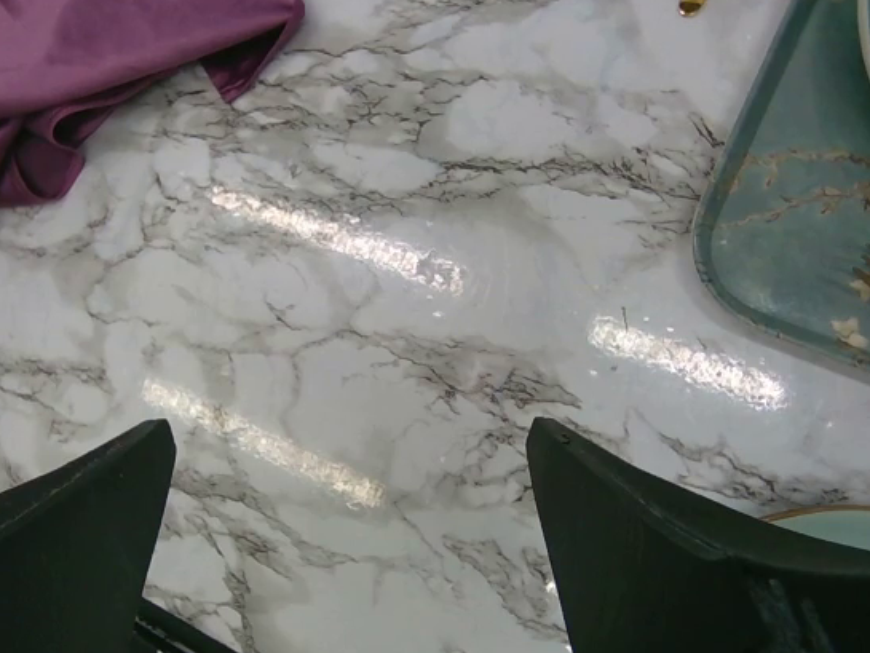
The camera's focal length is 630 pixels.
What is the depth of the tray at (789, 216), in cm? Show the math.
Actual size ≈ 15.6 cm
Edges: (786, 13), (786, 339)
Apparent size = 339 - 13 = 326 px
Depth = focal length · actual size / apparent size = 630 · 15.6 / 326 = 30.1 cm
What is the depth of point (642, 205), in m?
0.314
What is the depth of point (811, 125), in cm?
29.0
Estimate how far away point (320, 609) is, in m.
0.351
